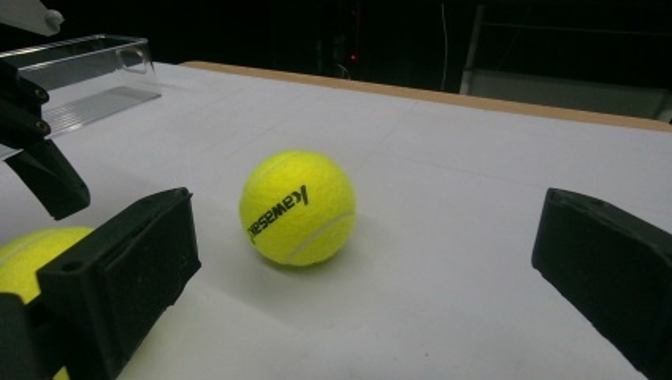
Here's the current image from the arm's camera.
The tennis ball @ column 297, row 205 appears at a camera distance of 6.6 in.
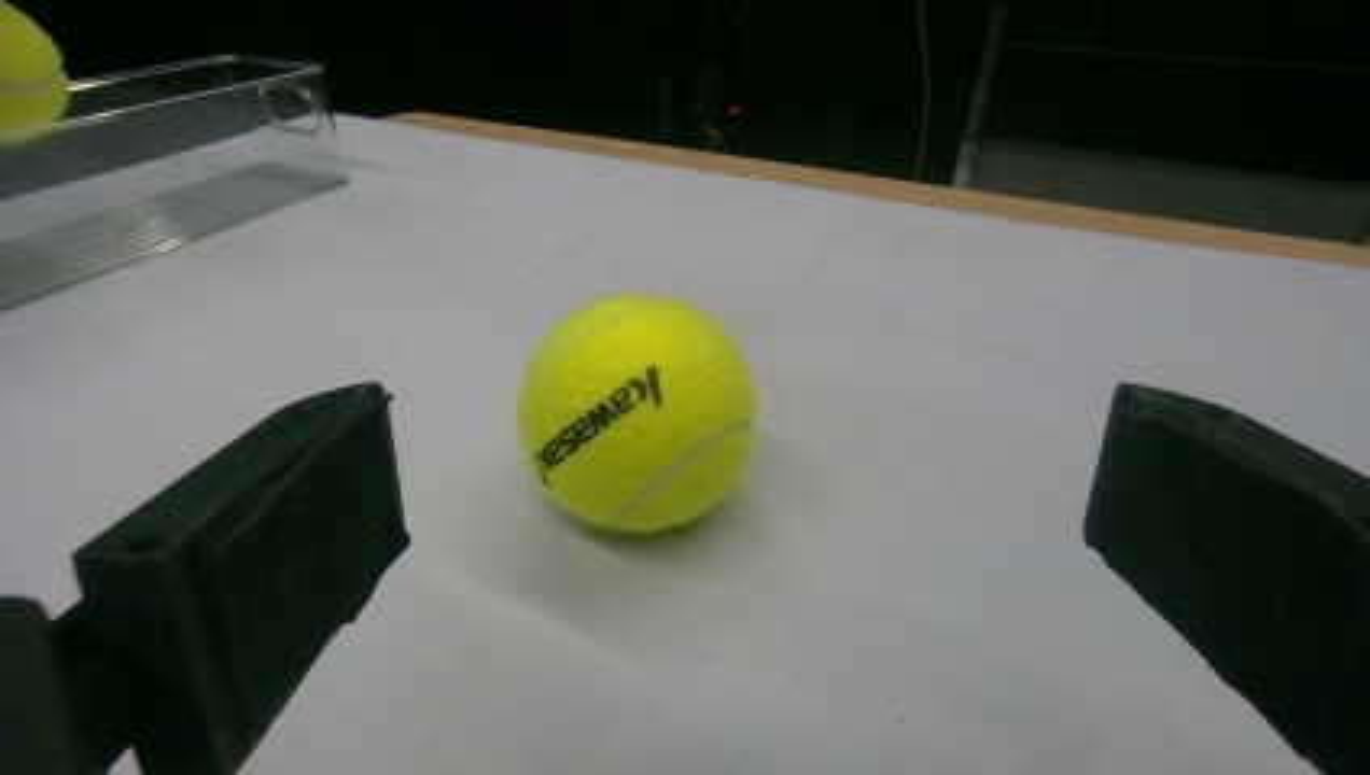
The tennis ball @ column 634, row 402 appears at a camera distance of 6.6 in.
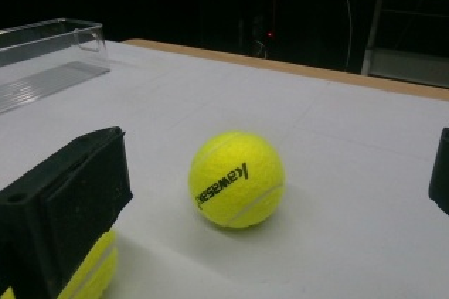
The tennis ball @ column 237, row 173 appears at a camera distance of 7.2 in.
